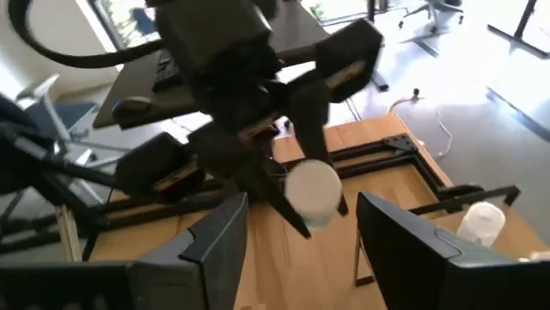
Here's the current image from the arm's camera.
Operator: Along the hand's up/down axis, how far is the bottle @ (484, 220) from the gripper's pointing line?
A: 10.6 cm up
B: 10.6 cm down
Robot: B
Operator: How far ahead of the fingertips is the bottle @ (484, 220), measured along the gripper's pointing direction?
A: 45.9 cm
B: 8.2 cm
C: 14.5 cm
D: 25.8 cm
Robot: C
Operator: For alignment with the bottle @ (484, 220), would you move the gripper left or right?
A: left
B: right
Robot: B
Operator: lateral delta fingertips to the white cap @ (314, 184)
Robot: 0.6 cm right
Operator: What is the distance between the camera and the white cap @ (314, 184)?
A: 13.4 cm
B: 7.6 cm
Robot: A
